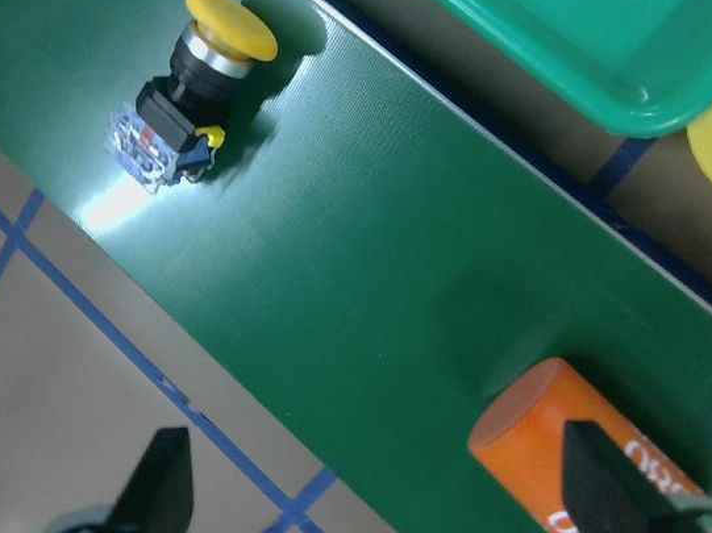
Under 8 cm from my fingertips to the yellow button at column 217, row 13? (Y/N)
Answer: N
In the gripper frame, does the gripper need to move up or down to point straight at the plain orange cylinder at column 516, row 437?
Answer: down
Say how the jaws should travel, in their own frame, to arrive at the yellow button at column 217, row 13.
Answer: 5.2 cm to the left; 12.4 cm up; 7.9 cm forward
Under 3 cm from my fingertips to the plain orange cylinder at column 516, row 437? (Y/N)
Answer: N
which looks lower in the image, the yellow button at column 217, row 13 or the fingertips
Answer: the fingertips
